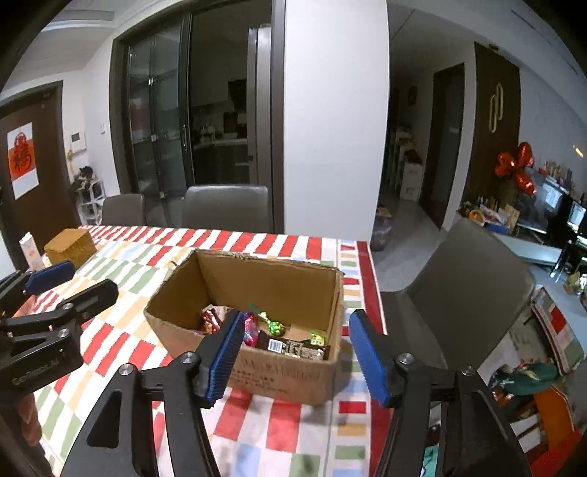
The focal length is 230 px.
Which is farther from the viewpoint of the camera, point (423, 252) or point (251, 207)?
point (423, 252)

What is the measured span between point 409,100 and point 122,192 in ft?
14.509

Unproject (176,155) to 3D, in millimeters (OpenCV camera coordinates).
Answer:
(-941, -760, 1470)

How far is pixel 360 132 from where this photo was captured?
1.124m

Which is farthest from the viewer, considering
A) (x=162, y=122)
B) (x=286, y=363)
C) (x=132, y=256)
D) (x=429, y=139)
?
(x=429, y=139)

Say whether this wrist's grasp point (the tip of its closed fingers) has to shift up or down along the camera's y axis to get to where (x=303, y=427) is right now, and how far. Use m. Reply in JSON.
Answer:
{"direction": "down", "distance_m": 0.205}

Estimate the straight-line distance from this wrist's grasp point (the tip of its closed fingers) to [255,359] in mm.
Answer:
110

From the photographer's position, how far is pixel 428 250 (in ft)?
6.645

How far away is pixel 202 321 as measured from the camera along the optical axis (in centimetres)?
36.8

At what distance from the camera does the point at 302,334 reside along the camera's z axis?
0.373 meters

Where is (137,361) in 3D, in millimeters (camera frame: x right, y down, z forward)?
(-291, 199, 301)

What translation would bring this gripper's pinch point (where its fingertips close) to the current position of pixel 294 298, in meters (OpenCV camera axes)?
(-0.005, 0.035, 0.219)

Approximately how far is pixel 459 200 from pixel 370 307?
2.264 meters

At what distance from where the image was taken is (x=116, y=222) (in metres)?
0.803

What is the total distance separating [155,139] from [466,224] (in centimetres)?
203.9

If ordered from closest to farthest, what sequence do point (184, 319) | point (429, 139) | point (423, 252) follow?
point (184, 319) < point (423, 252) < point (429, 139)

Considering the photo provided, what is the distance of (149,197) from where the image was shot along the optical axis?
1.721m

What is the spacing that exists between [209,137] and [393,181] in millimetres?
3236

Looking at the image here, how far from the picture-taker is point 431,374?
6.7cm

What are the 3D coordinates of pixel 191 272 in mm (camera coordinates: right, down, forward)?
(-168, 31, 332)

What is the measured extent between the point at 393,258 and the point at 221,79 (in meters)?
3.569

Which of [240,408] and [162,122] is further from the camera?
[162,122]

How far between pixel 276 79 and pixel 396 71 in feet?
11.253

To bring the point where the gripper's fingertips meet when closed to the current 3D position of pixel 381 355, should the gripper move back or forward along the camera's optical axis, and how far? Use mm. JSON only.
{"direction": "back", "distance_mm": 50}

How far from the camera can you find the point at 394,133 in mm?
3303

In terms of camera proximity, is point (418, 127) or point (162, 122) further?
point (418, 127)

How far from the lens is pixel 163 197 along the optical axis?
5.504 feet
